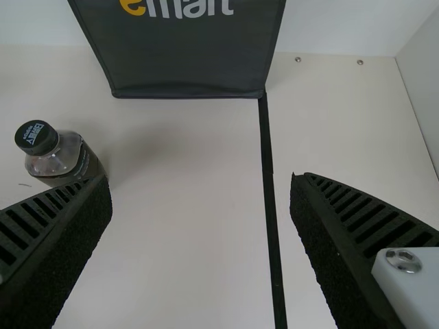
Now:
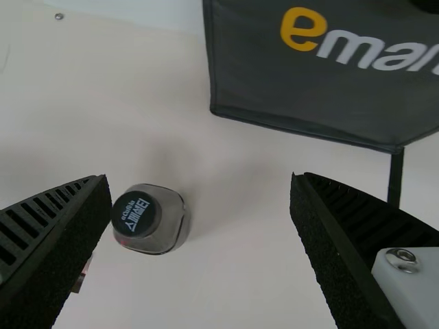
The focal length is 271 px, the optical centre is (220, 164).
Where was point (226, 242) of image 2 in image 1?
[139, 186]
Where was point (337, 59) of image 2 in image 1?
[163, 16]
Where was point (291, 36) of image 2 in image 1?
[128, 5]
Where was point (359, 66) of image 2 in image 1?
[177, 17]
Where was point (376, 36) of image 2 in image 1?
out of view
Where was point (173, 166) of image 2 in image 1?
[89, 141]
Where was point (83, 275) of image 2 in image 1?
hidden
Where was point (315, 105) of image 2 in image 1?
[179, 64]
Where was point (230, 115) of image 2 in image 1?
[130, 95]
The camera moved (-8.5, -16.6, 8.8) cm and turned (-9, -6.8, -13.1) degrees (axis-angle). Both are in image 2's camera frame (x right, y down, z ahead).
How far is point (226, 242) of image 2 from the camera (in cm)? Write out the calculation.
Match in image 1: (139, 186)
Lens distortion: small
With the camera's turn undone = (139, 186) rotated by (9, 6.8, 13.1) degrees = (175, 129)
Disparity in y = 129 - 242 = -113 px
Pixels from centre = 129 - 164 = -35 px
Depth = (focal length * move down - pixels from centre * move ahead) / disparity = (271 * (-16.6) - (-35) * 8.8) / (-113) = (-4498.6 - (-308)) / (-113) = -4190.6 / (-113) = 37.1 cm
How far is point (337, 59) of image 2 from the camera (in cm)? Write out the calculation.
Match in image 1: (163, 16)
Lens distortion: small
With the camera's turn undone = (163, 16) rotated by (9, 6.8, 13.1) degrees = (235, -49)
Disparity in y = -49 - 59 = -108 px
Pixels from centre = -49 - 164 = -213 px
Depth = (focal length * move down - pixels from centre * move ahead) / disparity = (271 * (-16.6) - (-213) * 8.8) / (-108) = (-4498.6 - (-1874.4)) / (-108) = -2624.2 / (-108) = 24.3 cm
